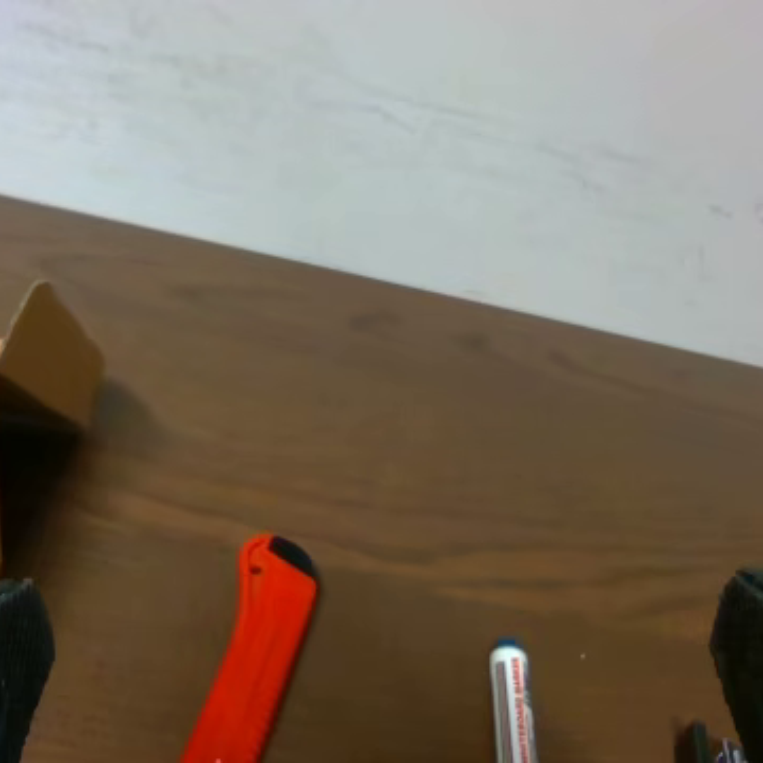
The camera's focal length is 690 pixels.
hand lateral shift for the whiteboard marker = right by 2.1 in
end effector to the whiteboard marker axial = 4.6 in
